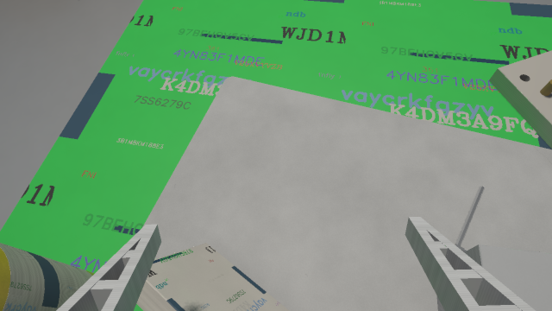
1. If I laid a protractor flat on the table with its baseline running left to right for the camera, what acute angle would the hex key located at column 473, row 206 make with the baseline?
56 degrees.
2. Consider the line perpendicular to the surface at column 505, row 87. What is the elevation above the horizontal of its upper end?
0 degrees.
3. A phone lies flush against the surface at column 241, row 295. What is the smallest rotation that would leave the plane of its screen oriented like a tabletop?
60 degrees.
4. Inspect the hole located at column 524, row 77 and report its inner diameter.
0.008 m.
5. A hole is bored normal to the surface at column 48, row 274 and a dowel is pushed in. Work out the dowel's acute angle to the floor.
0 degrees.
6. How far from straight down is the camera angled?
30 degrees.
